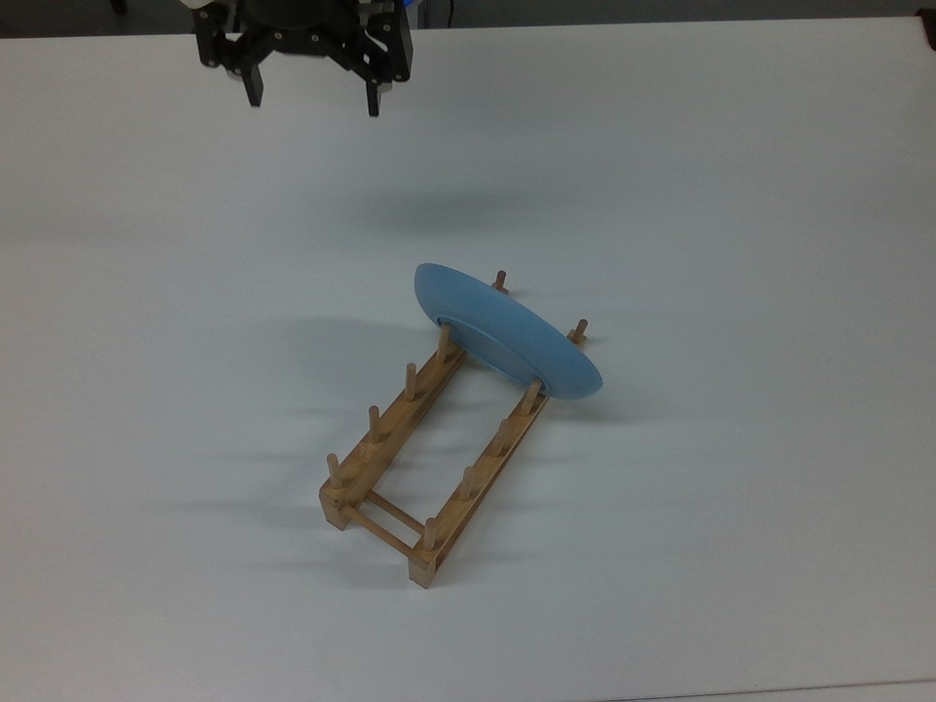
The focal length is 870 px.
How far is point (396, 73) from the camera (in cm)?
62.3
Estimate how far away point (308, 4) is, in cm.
54.3
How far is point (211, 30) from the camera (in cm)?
60.2
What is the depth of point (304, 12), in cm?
54.7
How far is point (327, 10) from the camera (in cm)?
55.5
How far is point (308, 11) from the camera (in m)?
0.55
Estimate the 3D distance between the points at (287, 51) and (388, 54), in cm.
7.3
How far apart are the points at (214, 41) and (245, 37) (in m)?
0.03
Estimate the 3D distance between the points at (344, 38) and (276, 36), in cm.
4.6
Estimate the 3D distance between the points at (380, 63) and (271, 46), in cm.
7.9
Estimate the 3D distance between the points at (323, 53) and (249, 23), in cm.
5.3
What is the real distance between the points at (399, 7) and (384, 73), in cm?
5.3
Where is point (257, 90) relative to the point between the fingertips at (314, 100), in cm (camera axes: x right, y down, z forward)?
-4.3, -0.6, -0.8
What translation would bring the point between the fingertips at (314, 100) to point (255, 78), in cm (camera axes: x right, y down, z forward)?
-4.3, -1.3, -1.5
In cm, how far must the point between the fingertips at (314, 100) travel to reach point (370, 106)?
4.8
